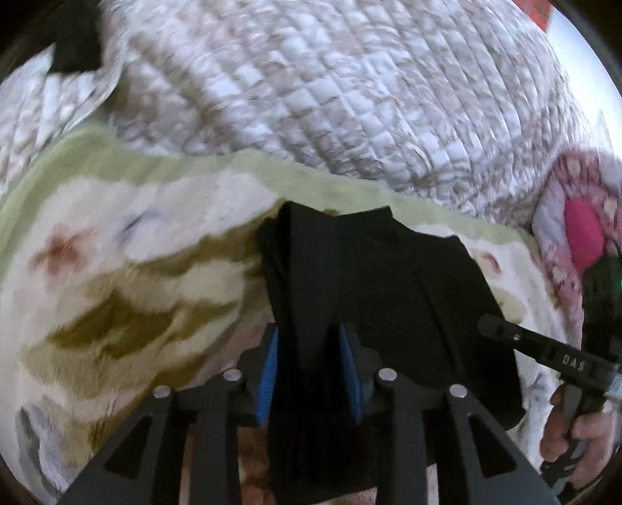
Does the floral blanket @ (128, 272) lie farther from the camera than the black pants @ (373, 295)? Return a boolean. False
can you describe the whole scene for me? a black gripper with blue pads is reaching toward a folded black garment on a cream, green and brown floral blanket. behind it there's a shiny, pale quilted cover, with pink patterned fabric off to the right. a hand on the right is holding another black device.
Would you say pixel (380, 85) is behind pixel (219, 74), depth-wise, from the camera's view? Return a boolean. True
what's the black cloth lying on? a soft floral blanket
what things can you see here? a folded black garment, a floral blanket, a shiny quilted cover, some pink patterned fabric, a black gripper and a hand holding another black device.
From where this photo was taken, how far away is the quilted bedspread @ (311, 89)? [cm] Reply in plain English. The quilted bedspread @ (311, 89) is at a depth of 22.9 cm.
